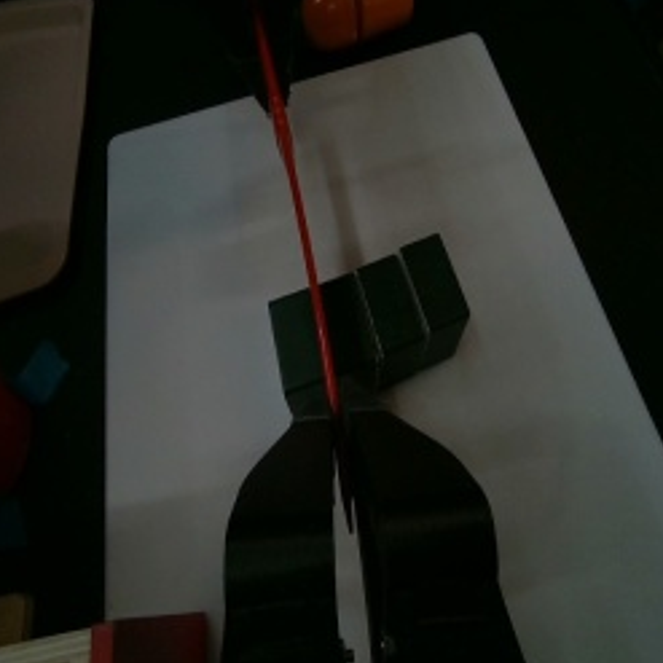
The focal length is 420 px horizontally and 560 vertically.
Which is farther from the spot the photo was taken from, the white cutting board seen at (226, 229) or the roll seen at (387, 315)? -> The farther one is the white cutting board.
Distance of the spot at (473, 151) relative to the white cutting board seen at (226, 229) in millimetres? No need to be exact. -> About 143 mm, straight-line.
distance camera the spot at (194, 221)
(Unit: millimetres) No need to be exact. -> Approximately 234 mm.
